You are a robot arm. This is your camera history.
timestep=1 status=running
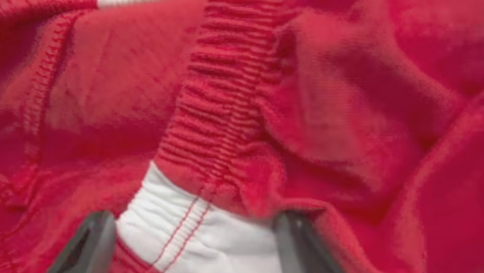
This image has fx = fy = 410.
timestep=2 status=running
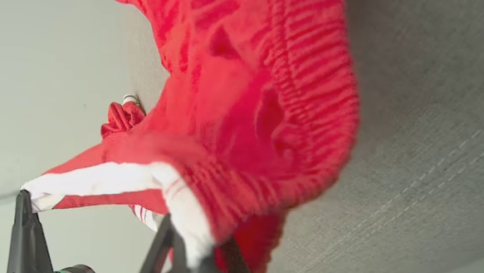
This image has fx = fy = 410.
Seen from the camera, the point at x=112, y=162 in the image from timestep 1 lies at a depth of 4.7 inches.
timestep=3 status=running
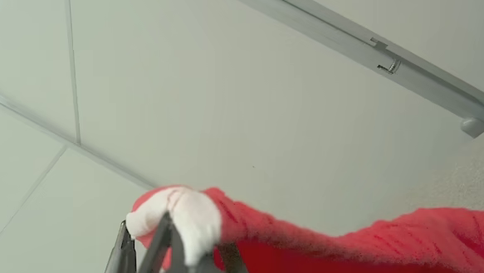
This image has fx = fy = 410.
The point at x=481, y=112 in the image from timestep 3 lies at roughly 32.9 inches from the camera.
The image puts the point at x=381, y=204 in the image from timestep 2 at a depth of 9.0 inches.
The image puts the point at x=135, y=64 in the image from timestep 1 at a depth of 4.4 inches.
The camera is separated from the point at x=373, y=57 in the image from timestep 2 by 7.0 inches.
